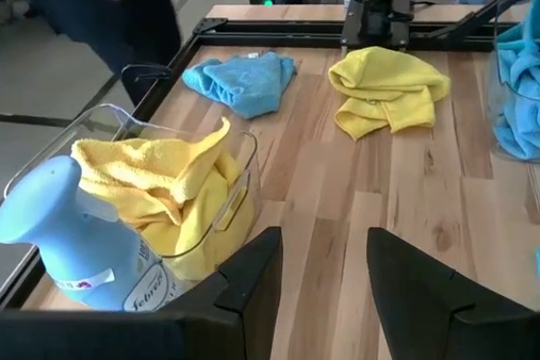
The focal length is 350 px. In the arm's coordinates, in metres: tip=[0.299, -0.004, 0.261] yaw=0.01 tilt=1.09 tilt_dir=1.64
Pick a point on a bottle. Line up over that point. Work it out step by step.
Bottle: at (107, 268)
Where the gripper would land: below the image
Error right in the image ≈ -0.142 m
Error up in the image ≈ 0.046 m
Image right, in the arm's axes = (cos(yaw), sin(yaw)) = (cos(0.01), sin(0.01)) = (1.000, 0.010)
Image up, in the arm's axes = (-sin(yaw), cos(yaw)) = (-0.010, 1.000)
Move = error right × image right + error up × image up = -0.142 × (1.000, 0.010) + 0.046 × (-0.010, 1.000) = (-0.142, 0.045) m
Target = tip + move = (0.299, -0.004) + (-0.142, 0.045) = (0.157, 0.041) m
Length of the move = √((-0.142)² + 0.045²) = 0.149 m
Lined up before moving (within 0.02 m)? 0.149 ≥ 0.02, so no
